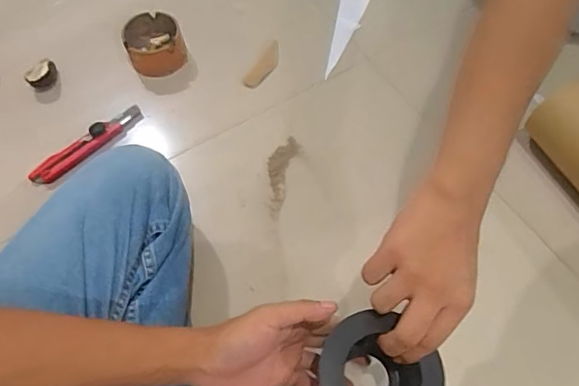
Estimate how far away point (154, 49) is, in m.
0.69
